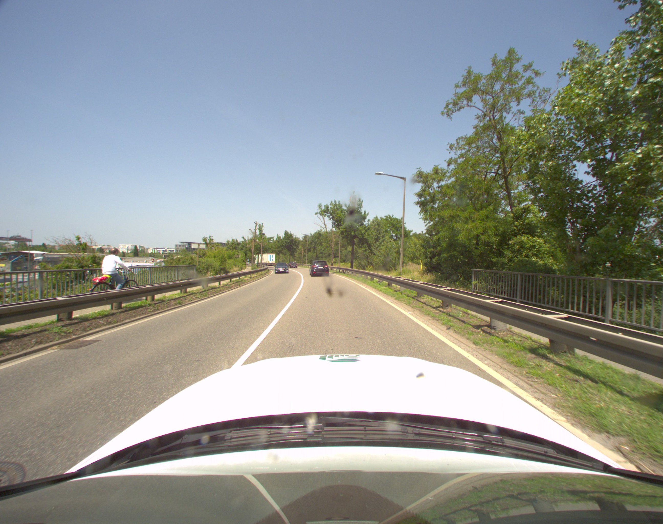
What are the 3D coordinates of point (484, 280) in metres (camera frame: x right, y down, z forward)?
(5.71, 0.75, 9.54)

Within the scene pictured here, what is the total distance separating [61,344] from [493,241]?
13652 millimetres

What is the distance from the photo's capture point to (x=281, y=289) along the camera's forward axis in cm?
1329

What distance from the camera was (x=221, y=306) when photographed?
8.62 metres

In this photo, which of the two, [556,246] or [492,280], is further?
[492,280]

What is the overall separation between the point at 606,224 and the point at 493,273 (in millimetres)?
4813

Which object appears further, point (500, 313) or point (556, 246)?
point (556, 246)

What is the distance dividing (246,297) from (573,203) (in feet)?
36.5

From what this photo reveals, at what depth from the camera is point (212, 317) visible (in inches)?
275

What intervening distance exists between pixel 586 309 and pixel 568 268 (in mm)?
1314

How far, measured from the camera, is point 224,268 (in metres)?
25.3

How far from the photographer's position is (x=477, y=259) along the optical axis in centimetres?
1216

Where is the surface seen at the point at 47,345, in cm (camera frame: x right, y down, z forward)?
(-529, 154, 455)

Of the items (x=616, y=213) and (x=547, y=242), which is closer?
(x=616, y=213)

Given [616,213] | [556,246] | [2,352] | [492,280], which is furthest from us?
[492,280]

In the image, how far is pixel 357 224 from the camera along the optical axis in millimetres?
23949

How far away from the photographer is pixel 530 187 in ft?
24.4

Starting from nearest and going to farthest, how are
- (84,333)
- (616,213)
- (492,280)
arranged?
(84,333) < (616,213) < (492,280)

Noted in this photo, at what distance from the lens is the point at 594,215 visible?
5.95 m

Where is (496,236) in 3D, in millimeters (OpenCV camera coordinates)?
(7250, -1068, 11220)

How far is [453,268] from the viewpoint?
13722 millimetres

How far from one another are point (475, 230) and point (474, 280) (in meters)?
2.15

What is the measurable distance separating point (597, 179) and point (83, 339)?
1160cm
